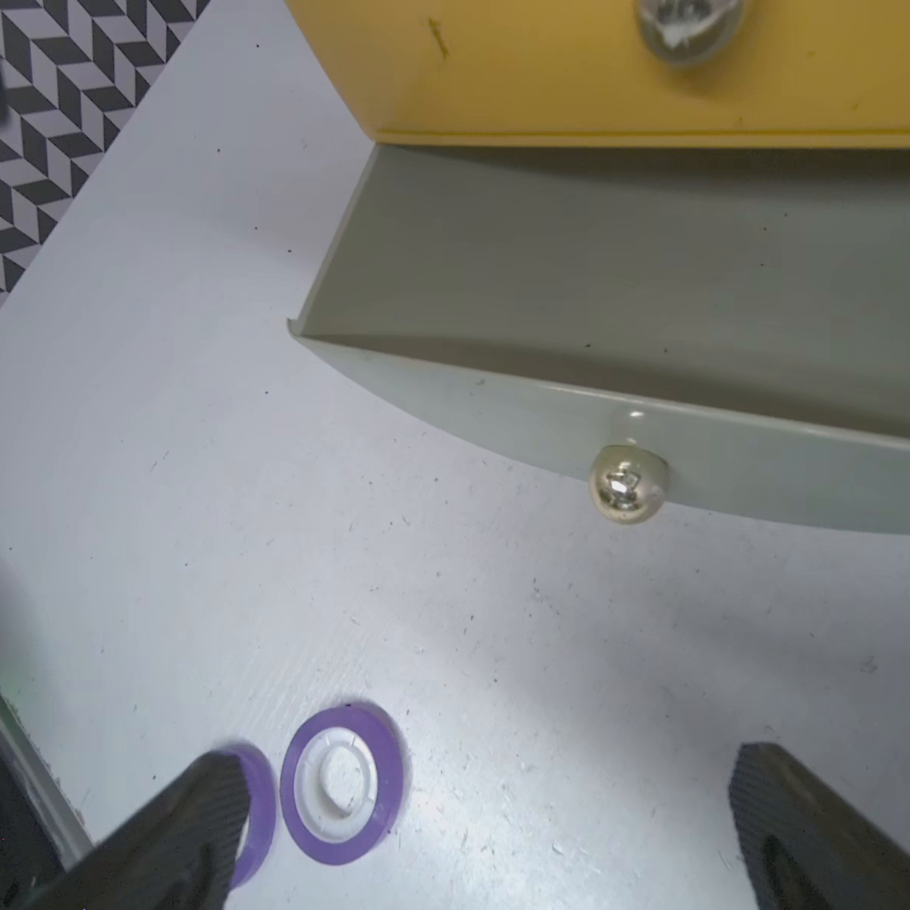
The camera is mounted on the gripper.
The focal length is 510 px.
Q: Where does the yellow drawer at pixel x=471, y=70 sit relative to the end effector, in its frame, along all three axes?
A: You'd move 0.2 cm to the right, 11.6 cm up and 10.1 cm forward.
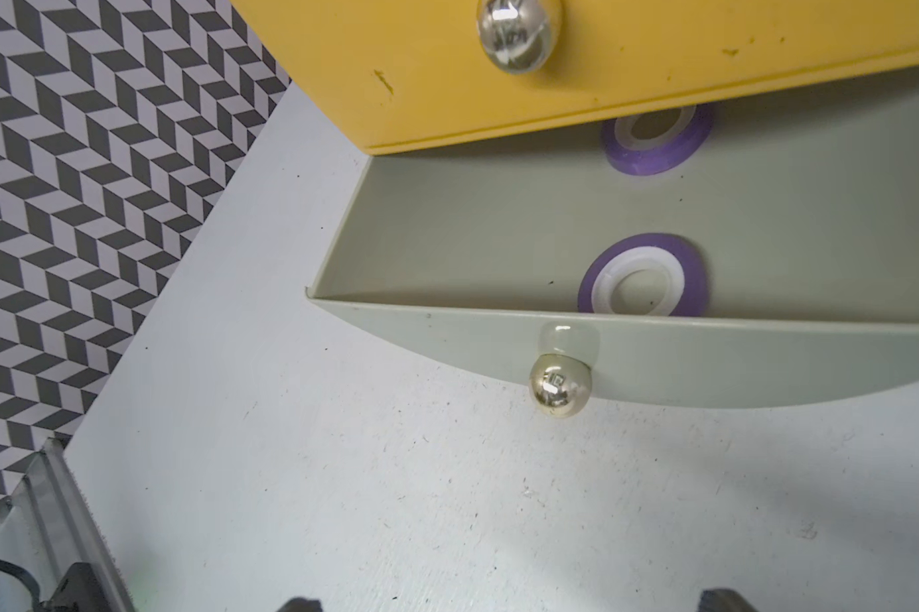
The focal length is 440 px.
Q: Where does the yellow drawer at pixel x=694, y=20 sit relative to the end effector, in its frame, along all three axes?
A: You'd move 4.6 cm to the right, 10.6 cm up and 6.3 cm forward.
